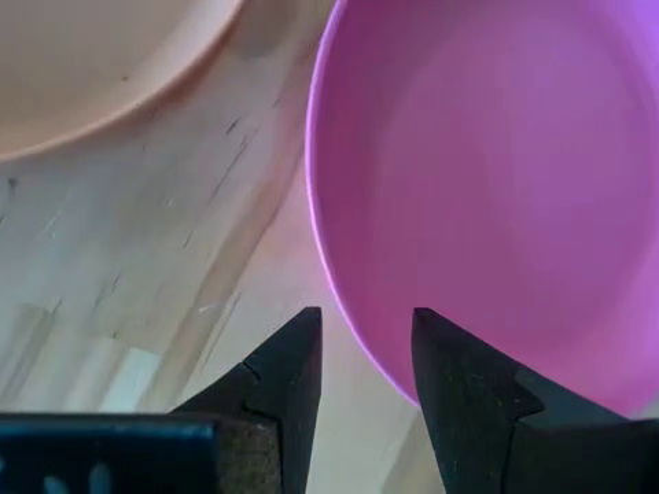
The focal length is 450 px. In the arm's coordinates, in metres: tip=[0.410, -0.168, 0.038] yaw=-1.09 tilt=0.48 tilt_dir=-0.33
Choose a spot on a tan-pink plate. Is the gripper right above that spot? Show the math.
Tan-pink plate: at (19, 73)
Where the gripper would land: (346, 316)
Error right in the picture ≈ -0.084 m
Error up in the picture ≈ 0.066 m
Picture right, in the arm's axes = (cos(yaw), sin(yaw)) = (cos(-1.09), sin(-1.09)) = (0.462, -0.887)
Picture up, in the arm's axes = (-sin(yaw), cos(yaw)) = (0.887, 0.462)
Move = error right · picture right + error up · picture up = -0.084 · (0.462, -0.887) + 0.066 · (0.887, 0.462) = (0.020, 0.105) m
Goal = tip + move = (0.410, -0.168) + (0.020, 0.105) = (0.430, -0.063) m
Length of the move = √(0.020² + 0.105²) = 0.107 m
Lined up (within 0.02 m)? 0.107 ≥ 0.02, so no
